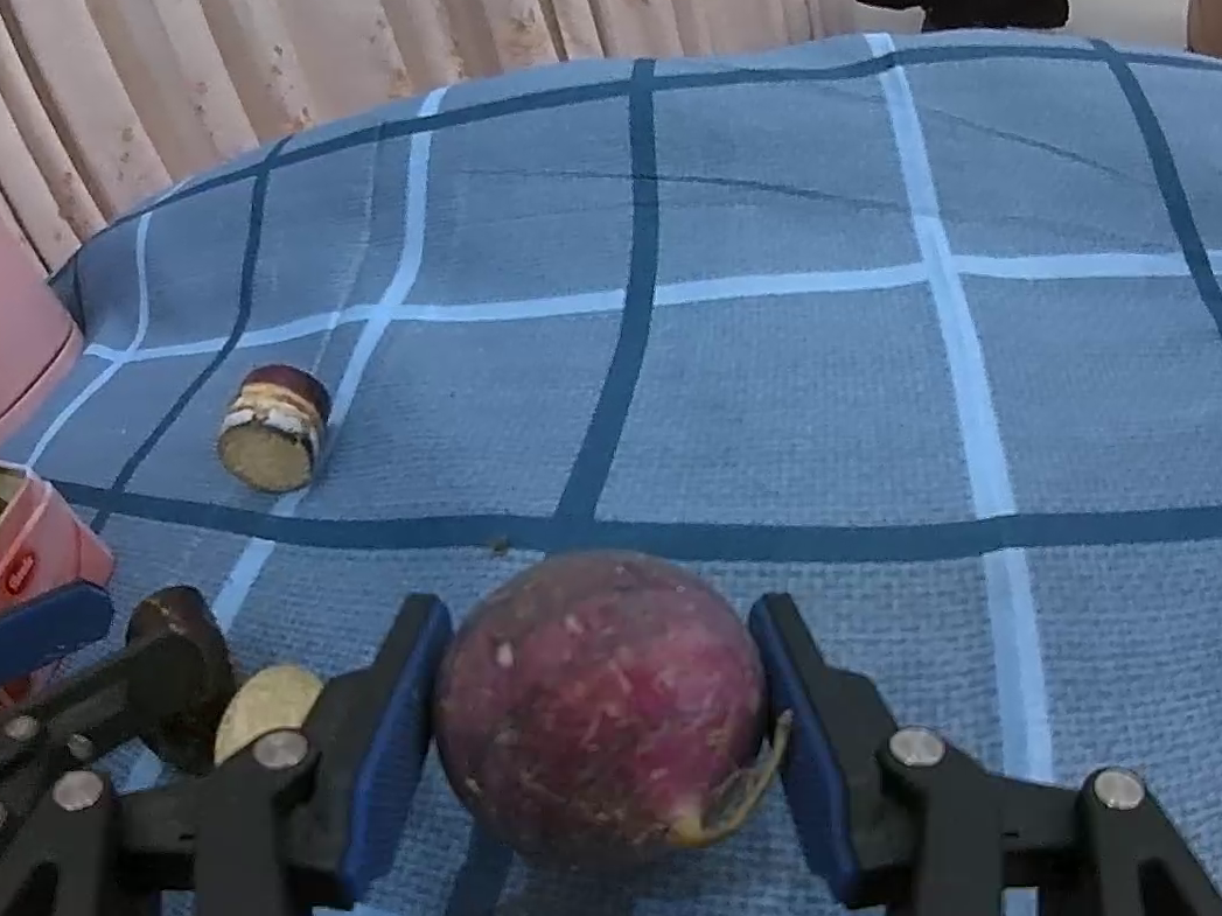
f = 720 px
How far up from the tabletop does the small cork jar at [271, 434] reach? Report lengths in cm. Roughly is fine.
about 3 cm

